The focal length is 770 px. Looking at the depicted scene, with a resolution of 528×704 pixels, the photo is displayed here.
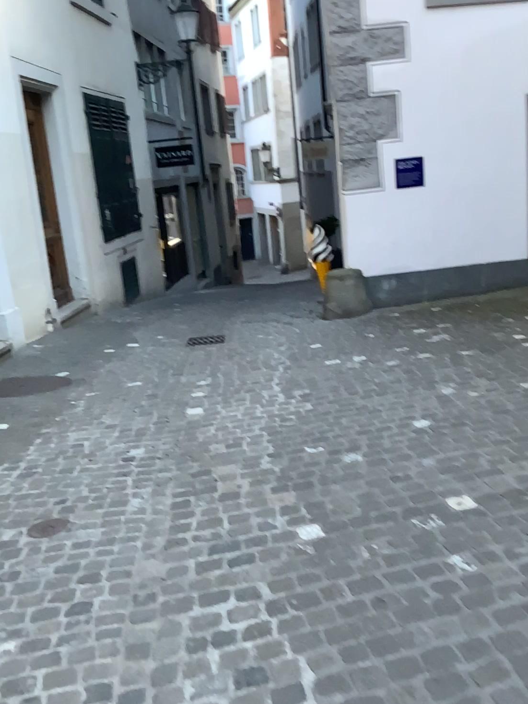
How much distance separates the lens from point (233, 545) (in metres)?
2.88

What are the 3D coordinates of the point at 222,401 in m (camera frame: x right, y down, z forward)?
(-0.26, 0.32, 4.84)

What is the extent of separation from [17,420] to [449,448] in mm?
2731

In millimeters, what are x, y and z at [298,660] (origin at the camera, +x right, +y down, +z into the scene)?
(94, 853, 2119)

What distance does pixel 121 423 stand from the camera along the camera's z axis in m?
4.60

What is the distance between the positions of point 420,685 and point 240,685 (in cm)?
48

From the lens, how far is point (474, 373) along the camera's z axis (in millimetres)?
4675

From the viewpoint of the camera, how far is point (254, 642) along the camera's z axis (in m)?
2.24

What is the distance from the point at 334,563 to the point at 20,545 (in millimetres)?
1278

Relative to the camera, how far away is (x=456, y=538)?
104 inches

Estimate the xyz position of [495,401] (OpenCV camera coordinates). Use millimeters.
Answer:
(1235, 267, 4063)

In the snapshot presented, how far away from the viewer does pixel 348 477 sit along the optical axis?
11.0ft

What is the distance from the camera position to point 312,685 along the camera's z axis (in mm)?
2005

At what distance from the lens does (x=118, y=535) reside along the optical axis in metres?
3.08

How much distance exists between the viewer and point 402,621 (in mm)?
2217
